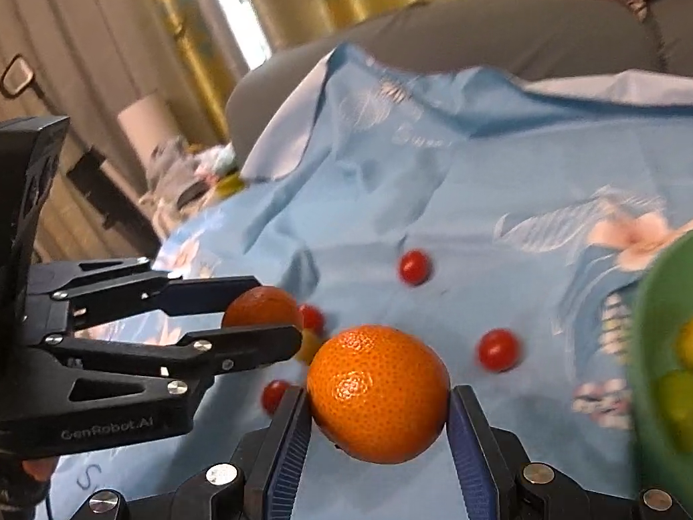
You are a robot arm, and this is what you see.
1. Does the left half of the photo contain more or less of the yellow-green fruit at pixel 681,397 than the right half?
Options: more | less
less
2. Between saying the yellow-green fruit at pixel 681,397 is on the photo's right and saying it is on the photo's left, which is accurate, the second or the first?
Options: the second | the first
the first
